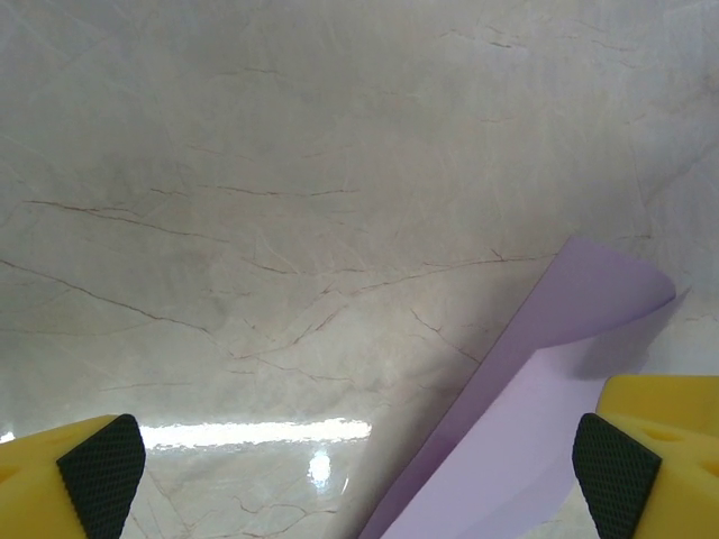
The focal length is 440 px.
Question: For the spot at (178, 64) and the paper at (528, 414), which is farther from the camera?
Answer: The more distant is the paper at (528, 414).

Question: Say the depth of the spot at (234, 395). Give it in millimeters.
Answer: Around 136 mm.

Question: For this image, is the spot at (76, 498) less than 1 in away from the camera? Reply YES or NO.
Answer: NO.

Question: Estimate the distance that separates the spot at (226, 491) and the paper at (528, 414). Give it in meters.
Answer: Roughly 0.124 m in a straight line.

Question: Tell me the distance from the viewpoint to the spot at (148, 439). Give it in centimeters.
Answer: It's roughly 12.7 cm from the lens.

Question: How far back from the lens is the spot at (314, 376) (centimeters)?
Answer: The depth is 14.8 cm.

